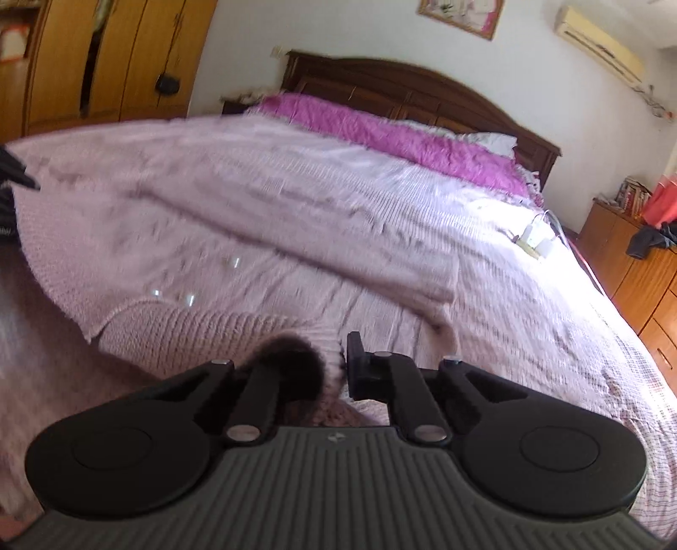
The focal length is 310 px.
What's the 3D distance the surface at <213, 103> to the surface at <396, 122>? Approximately 1.66 m.
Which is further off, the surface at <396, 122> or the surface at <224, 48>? The surface at <224, 48> is farther.
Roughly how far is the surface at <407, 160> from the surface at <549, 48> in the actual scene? About 1.59 m apart.
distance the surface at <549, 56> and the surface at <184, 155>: ~2.47 m
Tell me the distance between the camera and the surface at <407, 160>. I'd estimate 1.57 m.
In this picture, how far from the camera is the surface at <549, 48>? I'd estimate 1.52 m.
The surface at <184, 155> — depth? 0.59 m or so.
